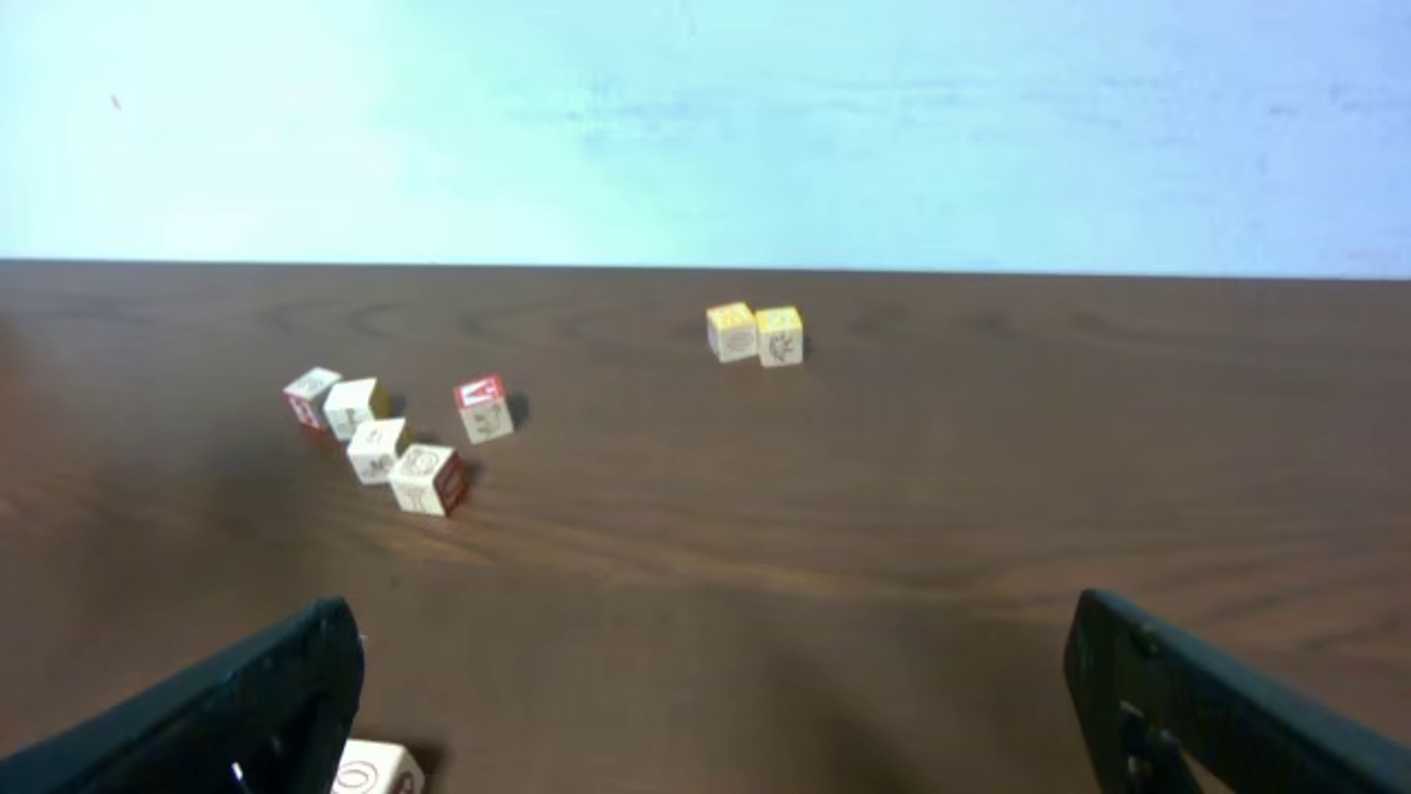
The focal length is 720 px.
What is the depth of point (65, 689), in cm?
35.1
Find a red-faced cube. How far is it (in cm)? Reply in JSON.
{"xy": [305, 393], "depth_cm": 49.7}
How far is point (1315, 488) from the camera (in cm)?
38.6
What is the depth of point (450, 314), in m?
0.63
